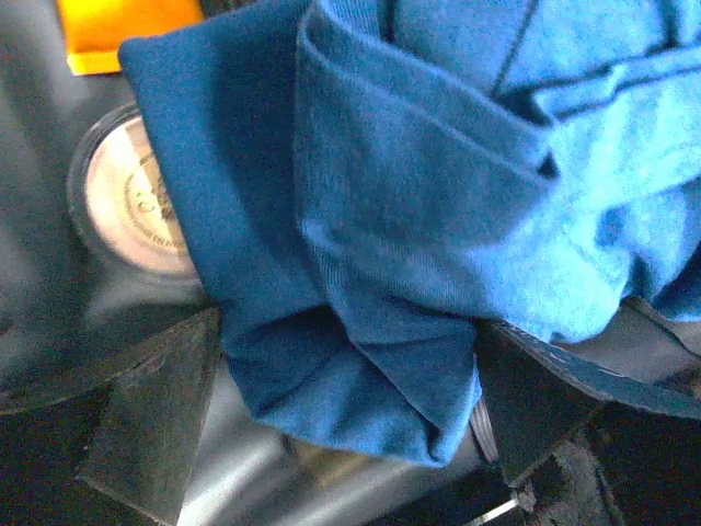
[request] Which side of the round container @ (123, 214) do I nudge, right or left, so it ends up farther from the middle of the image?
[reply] right
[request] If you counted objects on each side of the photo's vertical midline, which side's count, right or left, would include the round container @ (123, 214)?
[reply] left
